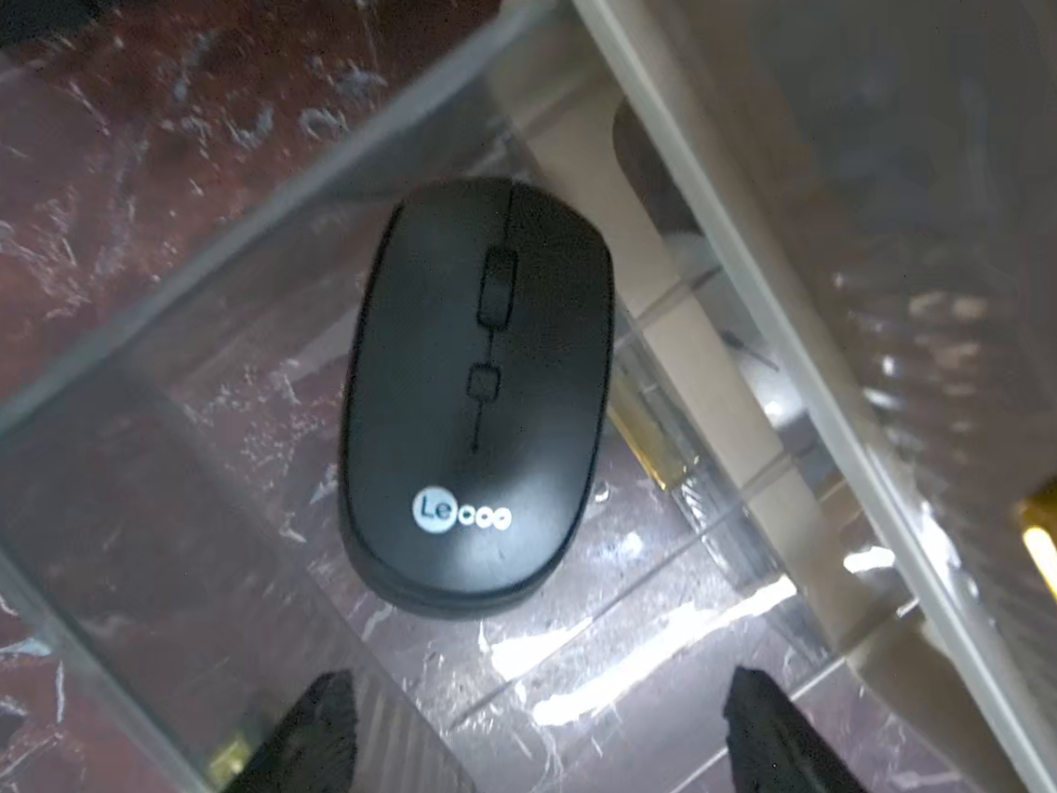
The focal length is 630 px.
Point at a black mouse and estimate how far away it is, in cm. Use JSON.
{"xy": [476, 395], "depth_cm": 13.4}
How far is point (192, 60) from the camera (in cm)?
22.4
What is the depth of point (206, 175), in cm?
22.7
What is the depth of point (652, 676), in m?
0.270
